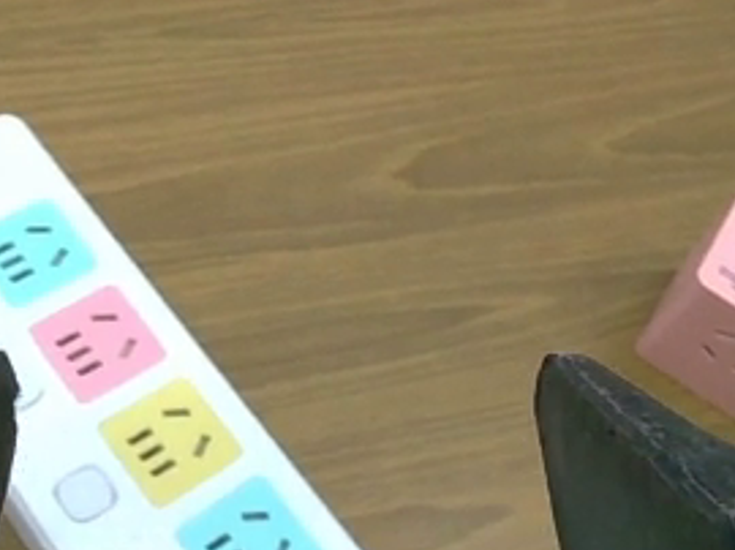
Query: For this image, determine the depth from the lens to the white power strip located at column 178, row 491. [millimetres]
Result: Approximately 323 mm.
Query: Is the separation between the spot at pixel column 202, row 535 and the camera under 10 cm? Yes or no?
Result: no
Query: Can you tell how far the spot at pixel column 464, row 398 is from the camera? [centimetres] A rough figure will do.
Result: It's 40 cm away.
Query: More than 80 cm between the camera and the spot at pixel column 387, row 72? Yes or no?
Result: no
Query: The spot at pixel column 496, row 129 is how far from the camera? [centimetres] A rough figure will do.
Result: Its depth is about 49 cm.
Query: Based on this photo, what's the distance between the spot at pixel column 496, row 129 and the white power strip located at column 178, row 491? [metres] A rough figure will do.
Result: Straight line: 0.24 m.
